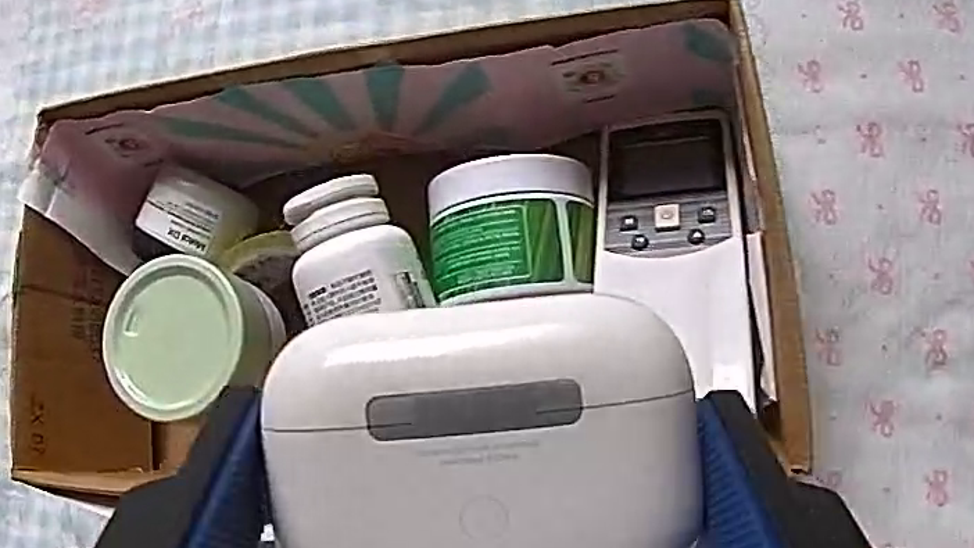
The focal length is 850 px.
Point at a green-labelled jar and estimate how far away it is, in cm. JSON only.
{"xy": [508, 228], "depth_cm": 31.5}
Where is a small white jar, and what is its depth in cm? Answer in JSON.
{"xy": [189, 214], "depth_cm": 37.4}
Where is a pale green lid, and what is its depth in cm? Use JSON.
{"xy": [178, 326], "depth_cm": 32.3}
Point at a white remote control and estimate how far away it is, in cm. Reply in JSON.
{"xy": [669, 228], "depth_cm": 31.7}
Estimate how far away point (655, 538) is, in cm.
9.7
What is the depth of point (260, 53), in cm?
45.3
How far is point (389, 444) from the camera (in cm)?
10.0
